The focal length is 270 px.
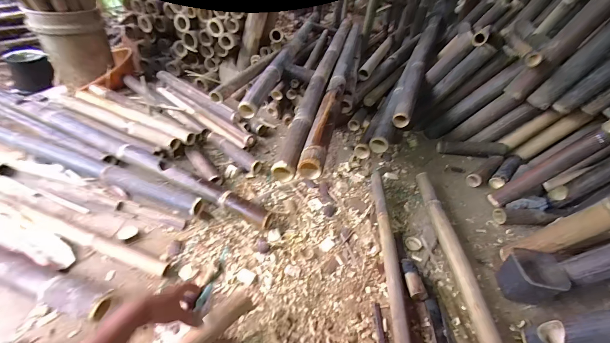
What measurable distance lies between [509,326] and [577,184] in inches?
25.71

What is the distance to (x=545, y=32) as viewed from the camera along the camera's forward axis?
1.128 metres

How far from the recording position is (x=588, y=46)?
34.57 inches

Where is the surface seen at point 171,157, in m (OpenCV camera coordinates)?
(-0.517, -0.054, 1.054)

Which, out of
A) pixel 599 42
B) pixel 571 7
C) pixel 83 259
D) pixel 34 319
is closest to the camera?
pixel 34 319

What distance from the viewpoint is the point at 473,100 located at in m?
1.189

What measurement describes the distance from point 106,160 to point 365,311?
3.296 feet

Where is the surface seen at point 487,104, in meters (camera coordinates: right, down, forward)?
(0.768, -0.283, 1.145)

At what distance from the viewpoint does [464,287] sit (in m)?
0.744

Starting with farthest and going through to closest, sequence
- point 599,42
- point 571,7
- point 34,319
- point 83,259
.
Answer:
point 571,7 > point 599,42 > point 83,259 > point 34,319

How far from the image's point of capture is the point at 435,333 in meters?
0.683

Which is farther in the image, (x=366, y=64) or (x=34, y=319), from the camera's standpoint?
(x=366, y=64)

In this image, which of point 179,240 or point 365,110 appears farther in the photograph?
point 365,110

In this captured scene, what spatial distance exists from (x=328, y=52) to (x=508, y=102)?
758 mm

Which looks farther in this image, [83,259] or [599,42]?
[599,42]

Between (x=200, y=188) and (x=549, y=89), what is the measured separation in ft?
4.198

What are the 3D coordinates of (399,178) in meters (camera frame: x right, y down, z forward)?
(0.388, 0.029, 1.120)

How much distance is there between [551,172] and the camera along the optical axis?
963mm

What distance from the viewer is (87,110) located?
113.5 centimetres

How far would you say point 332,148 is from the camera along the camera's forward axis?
125.0cm

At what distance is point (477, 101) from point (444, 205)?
49.1cm

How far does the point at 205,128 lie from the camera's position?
3.873 ft

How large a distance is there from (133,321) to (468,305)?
0.771 m
